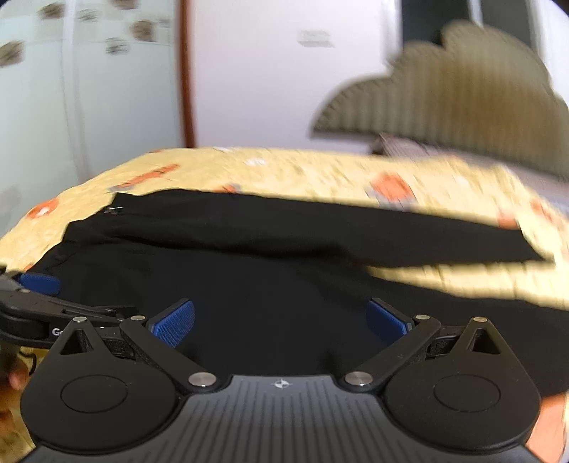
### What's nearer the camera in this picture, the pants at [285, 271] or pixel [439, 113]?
pants at [285, 271]

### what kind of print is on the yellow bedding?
orange floral print

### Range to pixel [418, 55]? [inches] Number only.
37.8

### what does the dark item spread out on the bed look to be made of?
It looks like it's made of soft black fabric.

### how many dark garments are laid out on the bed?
There is one dark garment on the bed.

